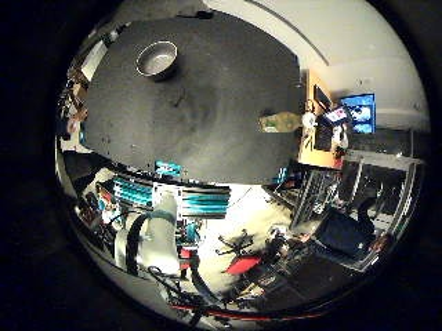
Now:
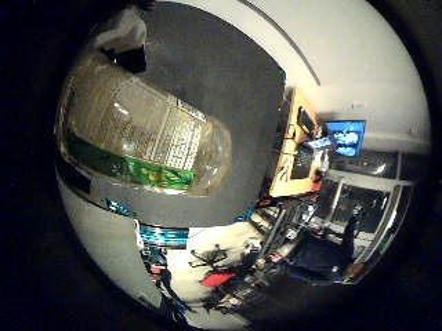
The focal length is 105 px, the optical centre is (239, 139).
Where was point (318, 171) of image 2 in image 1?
[339, 147]
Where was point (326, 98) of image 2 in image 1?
[336, 77]
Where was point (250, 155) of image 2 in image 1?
hidden
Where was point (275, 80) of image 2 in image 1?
[291, 65]
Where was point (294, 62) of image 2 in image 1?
[305, 48]
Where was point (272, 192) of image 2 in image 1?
[300, 159]
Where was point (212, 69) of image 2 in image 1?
[244, 57]
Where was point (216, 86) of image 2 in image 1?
[250, 68]
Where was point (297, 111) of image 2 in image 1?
[313, 88]
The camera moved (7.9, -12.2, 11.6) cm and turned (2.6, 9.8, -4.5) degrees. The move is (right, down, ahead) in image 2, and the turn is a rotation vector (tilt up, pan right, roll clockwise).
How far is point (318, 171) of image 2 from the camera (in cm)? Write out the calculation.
Match in image 1: (339, 147)
Lens distortion: too large to triangulate
Estimated depth ≈ 92.4 cm
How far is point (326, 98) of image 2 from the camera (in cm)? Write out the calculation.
Match in image 1: (336, 77)
Lens distortion: too large to triangulate
Estimated depth ≈ 65.2 cm
